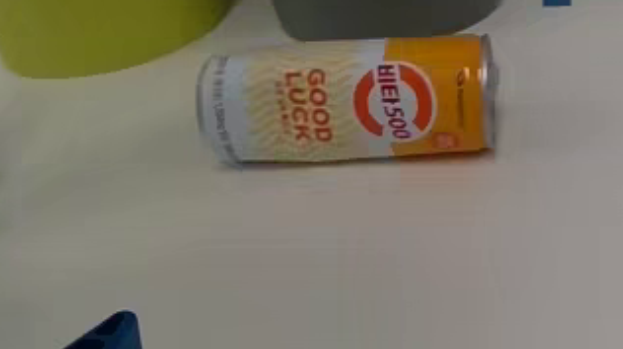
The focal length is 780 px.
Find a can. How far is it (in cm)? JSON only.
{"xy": [367, 97], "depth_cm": 33.6}
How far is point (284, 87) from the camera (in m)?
0.343
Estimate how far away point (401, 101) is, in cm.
33.4
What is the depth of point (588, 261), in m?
0.286
